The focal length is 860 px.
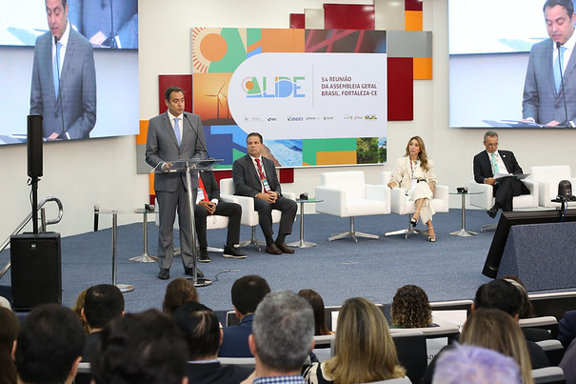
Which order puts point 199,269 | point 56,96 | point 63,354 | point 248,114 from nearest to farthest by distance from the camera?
point 63,354
point 199,269
point 56,96
point 248,114

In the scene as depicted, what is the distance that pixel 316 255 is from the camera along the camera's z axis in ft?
30.4

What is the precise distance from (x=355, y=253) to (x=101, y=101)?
3713 millimetres

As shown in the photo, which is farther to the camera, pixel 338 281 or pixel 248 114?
pixel 248 114

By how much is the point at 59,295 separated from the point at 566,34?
8.46 metres

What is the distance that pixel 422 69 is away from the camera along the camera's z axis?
42.5 ft

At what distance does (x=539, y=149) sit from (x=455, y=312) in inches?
325

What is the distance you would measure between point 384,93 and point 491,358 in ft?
36.0

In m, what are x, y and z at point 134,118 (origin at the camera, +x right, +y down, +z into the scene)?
(-1.99, -0.95, 11.23)

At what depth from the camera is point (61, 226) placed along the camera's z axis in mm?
10417

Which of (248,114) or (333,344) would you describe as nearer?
(333,344)

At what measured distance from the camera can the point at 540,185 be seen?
1086cm

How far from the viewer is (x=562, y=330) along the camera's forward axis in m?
4.23

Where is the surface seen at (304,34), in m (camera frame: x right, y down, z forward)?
(0.23, -2.23, 12.21)

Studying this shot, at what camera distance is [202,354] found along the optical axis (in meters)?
3.25

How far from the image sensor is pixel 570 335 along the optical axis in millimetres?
4194

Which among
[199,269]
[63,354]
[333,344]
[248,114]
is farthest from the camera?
[248,114]

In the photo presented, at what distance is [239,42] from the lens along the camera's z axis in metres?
11.9

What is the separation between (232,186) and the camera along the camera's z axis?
998 centimetres

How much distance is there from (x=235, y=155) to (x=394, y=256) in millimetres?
3586

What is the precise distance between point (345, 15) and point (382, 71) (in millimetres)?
979

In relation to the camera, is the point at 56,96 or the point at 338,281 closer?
the point at 338,281

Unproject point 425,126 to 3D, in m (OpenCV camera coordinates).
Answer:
(2.09, -1.00, 13.12)
